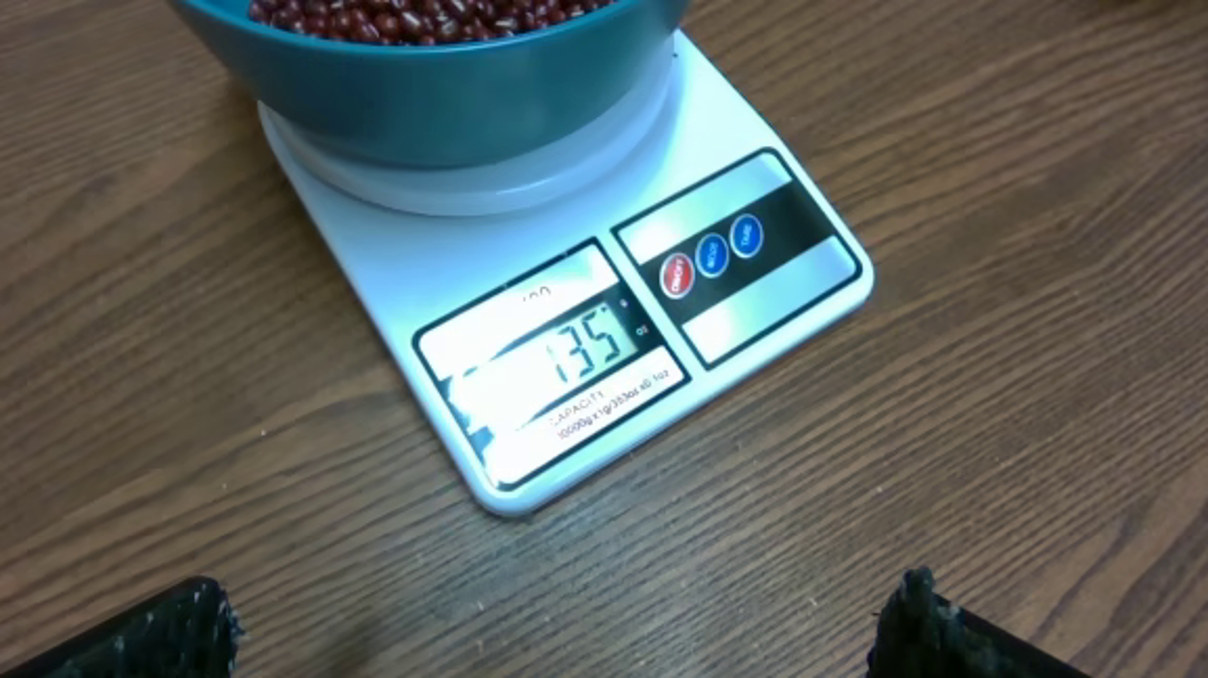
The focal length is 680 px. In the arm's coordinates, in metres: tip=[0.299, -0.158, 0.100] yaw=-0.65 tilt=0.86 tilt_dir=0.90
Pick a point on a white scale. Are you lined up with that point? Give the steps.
White scale: at (593, 275)
Going straight down, the gripper lands at: (550, 644)
Gap right in the image ≈ 0.012 m
Gap up in the image ≈ 0.108 m
Image right, in the arm's axes = (cos(yaw), sin(yaw)) = (cos(-0.65), sin(-0.65)) = (0.796, -0.605)
Image up, in the arm's axes = (-sin(yaw), cos(yaw)) = (0.605, 0.796)
Move = gap right × image right + gap up × image up = 0.012 × (0.796, -0.605) + 0.108 × (0.605, 0.796) = (0.075, 0.079) m
Target = tip + move = (0.299, -0.158) + (0.075, 0.079) = (0.374, -0.079) m
Length of the move = √(0.075² + 0.079²) = 0.109 m
Lined up (within 0.02 m)? 0.109 ≥ 0.02, so no
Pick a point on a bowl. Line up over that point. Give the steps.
Bowl: at (449, 105)
Going straight down, the gripper lands at: (550, 644)
Gap right in the image ≈ -0.027 m
Gap up in the image ≈ 0.115 m
Image right, in the arm's axes = (cos(yaw), sin(yaw)) = (cos(-0.65), sin(-0.65)) = (0.796, -0.605)
Image up, in the arm's axes = (-sin(yaw), cos(yaw)) = (0.605, 0.796)
Move = gap right × image right + gap up × image up = -0.027 × (0.796, -0.605) + 0.115 × (0.605, 0.796) = (0.048, 0.108) m
Target = tip + move = (0.299, -0.158) + (0.048, 0.108) = (0.347, -0.050) m
Length of the move = √(0.048² + 0.108²) = 0.118 m
Lined up to begin with (within 0.02 m)? 0.118 ≥ 0.02, so no
